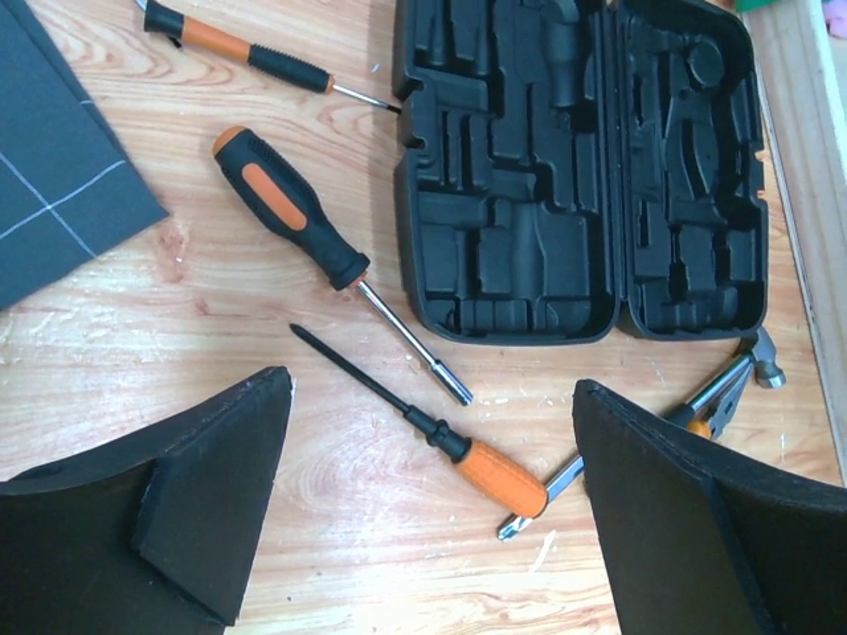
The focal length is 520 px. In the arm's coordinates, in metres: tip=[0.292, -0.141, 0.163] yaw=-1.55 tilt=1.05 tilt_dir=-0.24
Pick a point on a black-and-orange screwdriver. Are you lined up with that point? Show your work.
Black-and-orange screwdriver: at (166, 20)
Spot straight below the gripper: (320, 382)
Gap right in the image ≈ -0.089 m
Gap up in the image ≈ 0.172 m
Image right, in the arm's axes = (cos(yaw), sin(yaw)) = (cos(-1.55), sin(-1.55)) = (0.021, -1.000)
Image up, in the arm's axes = (-sin(yaw), cos(yaw)) = (1.000, 0.021)
Move = gap right × image right + gap up × image up = -0.089 × (0.021, -1.000) + 0.172 × (1.000, 0.021) = (0.170, 0.093) m
Goal = tip + move = (0.292, -0.141) + (0.170, 0.093) = (0.462, -0.048) m
Distance to move = √(0.170² + 0.093²) = 0.194 m
Lined up (within 0.02 m)? 0.194 ≥ 0.02, so no
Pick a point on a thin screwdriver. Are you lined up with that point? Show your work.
Thin screwdriver: at (492, 472)
Spot straight below the gripper: (320, 382)
Gap right in the image ≈ 0.099 m
Gap up in the image ≈ -0.050 m
Image right, in the arm's axes = (cos(yaw), sin(yaw)) = (cos(-1.55), sin(-1.55)) = (0.021, -1.000)
Image up, in the arm's axes = (-sin(yaw), cos(yaw)) = (1.000, 0.021)
Move = gap right × image right + gap up × image up = 0.099 × (0.021, -1.000) + (-0.050) × (1.000, 0.021) = (-0.048, -0.100) m
Goal = tip + move = (0.292, -0.141) + (-0.048, -0.100) = (0.244, -0.241) m
Distance to move = √((-0.048)² + (-0.100)²) = 0.111 m
Lined up (within 0.02 m)? 0.111 ≥ 0.02, so no
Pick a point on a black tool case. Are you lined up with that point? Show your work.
Black tool case: at (580, 179)
Spot straight below the gripper: (320, 382)
Gap right in the image ≈ 0.157 m
Gap up in the image ≈ 0.136 m
Image right, in the arm's axes = (cos(yaw), sin(yaw)) = (cos(-1.55), sin(-1.55)) = (0.021, -1.000)
Image up, in the arm's axes = (-sin(yaw), cos(yaw)) = (1.000, 0.021)
Move = gap right × image right + gap up × image up = 0.157 × (0.021, -1.000) + 0.136 × (1.000, 0.021) = (0.139, -0.154) m
Goal = tip + move = (0.292, -0.141) + (0.139, -0.154) = (0.431, -0.295) m
Distance to move = √(0.139² + (-0.154)²) = 0.207 m
Lined up (within 0.02 m)? 0.207 ≥ 0.02, so no
